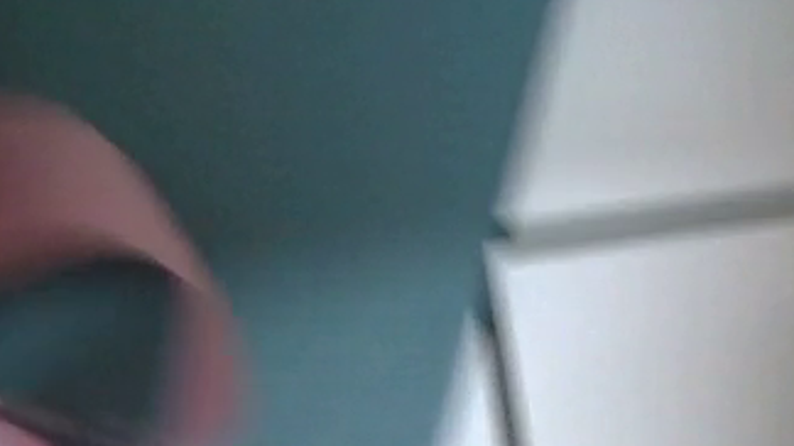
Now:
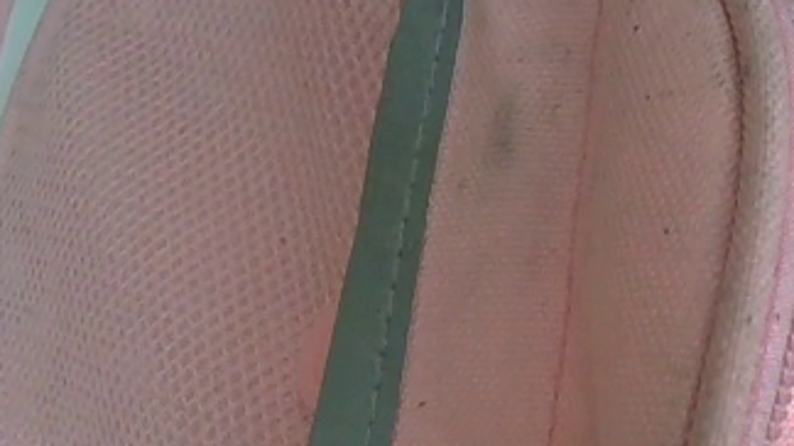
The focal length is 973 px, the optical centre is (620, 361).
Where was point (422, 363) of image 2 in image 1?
out of view
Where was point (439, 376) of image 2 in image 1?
out of view
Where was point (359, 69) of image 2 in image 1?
out of view
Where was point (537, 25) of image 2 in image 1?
out of view
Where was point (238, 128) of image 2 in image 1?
out of view
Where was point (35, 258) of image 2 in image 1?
out of view
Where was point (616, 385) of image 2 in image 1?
out of view
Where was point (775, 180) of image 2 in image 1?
out of view
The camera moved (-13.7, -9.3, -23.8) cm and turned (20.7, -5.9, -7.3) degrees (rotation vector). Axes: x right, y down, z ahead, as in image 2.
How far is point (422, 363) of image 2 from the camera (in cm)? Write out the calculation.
Match in image 1: out of view, so can't triangulate
Estimated depth ≈ 11.2 cm
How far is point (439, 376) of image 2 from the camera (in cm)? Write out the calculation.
Match in image 1: out of view, so can't triangulate
Estimated depth ≈ 11.2 cm
